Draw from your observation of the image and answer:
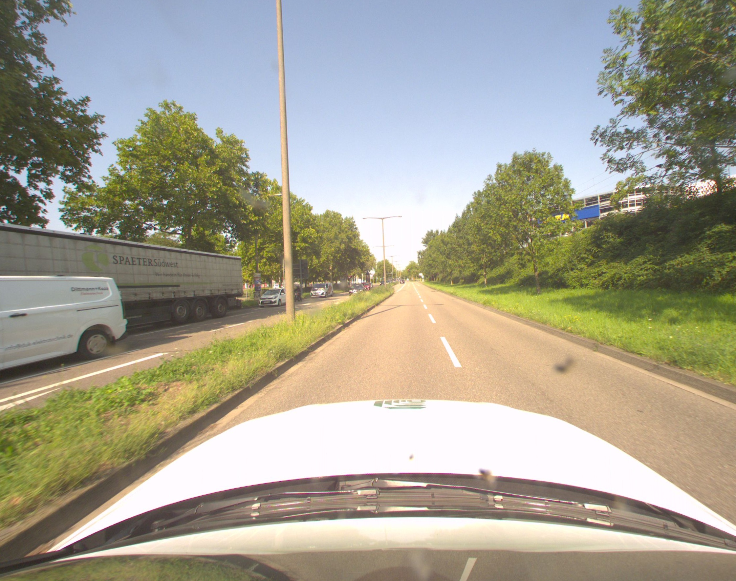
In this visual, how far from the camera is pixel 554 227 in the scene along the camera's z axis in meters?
16.2

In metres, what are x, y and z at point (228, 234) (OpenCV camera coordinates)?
(-10.43, -4.24, 25.05)

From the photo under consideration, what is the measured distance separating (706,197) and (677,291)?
16.9ft

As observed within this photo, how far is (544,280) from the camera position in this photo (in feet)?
79.1

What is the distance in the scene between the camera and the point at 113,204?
19.5 m

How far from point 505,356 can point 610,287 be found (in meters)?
14.0

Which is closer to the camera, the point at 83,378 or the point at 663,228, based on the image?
the point at 83,378

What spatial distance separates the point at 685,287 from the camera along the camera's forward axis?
1119 centimetres

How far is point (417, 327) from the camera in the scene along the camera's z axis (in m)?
10.3

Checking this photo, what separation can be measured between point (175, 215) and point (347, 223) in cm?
4167

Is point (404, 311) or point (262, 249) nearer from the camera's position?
point (404, 311)

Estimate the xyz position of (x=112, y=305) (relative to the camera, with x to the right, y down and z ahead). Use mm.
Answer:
(-6264, 358, 8499)

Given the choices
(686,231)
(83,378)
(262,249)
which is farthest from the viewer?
(262,249)

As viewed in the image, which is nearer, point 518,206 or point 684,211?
point 684,211

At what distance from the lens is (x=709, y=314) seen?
24.2 ft

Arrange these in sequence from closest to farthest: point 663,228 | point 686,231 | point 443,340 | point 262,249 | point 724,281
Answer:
point 443,340 < point 724,281 < point 686,231 < point 663,228 < point 262,249

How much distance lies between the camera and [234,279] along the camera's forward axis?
19.7m

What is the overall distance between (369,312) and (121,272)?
9945 mm

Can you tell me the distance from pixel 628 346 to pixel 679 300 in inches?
305

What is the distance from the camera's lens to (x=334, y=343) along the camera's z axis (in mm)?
8181

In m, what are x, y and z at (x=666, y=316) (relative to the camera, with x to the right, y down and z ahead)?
(8.29, 0.73, 8.15)

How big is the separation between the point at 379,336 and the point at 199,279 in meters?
11.6

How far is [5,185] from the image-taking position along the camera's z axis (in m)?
12.5
